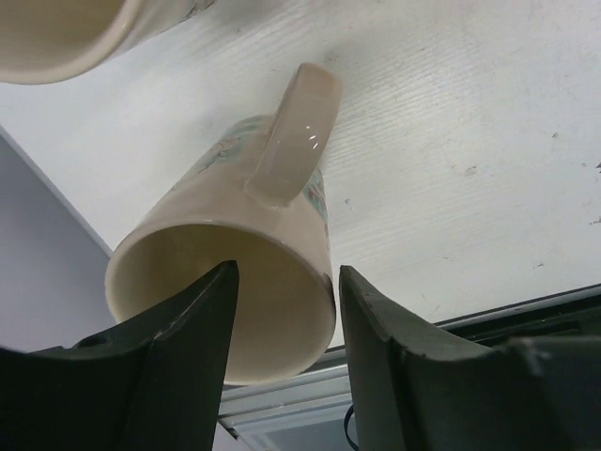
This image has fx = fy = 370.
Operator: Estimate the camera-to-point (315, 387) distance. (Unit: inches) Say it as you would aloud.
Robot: sixteen inches
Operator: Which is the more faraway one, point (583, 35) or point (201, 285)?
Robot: point (583, 35)
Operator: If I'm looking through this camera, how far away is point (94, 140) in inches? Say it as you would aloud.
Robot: ten inches
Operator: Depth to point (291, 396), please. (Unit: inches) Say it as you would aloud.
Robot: sixteen inches
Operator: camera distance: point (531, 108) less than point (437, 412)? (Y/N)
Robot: N
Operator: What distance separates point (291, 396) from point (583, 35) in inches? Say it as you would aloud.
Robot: sixteen inches
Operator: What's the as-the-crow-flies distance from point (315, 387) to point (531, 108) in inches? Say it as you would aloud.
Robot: thirteen inches
